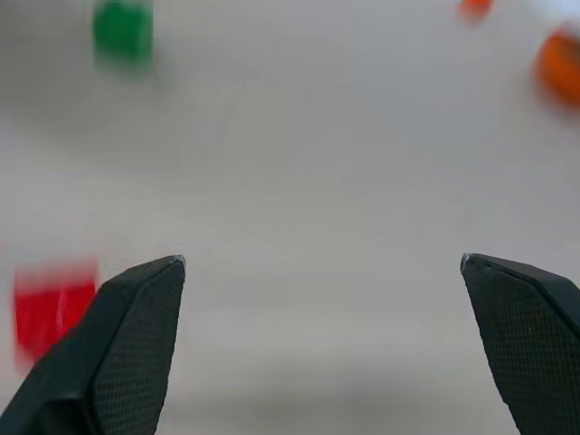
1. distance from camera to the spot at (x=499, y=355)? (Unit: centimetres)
Estimated at 8.5 centimetres.
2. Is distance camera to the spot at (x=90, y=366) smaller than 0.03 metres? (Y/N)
N
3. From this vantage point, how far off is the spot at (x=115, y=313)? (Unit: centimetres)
I'd say 6.6 centimetres.
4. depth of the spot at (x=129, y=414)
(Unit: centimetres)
Close to 6.6 centimetres.
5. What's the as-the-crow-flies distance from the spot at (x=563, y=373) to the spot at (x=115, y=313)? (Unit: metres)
Best guess: 0.071 metres.
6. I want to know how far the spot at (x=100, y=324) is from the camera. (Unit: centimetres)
Estimated at 6.4 centimetres.
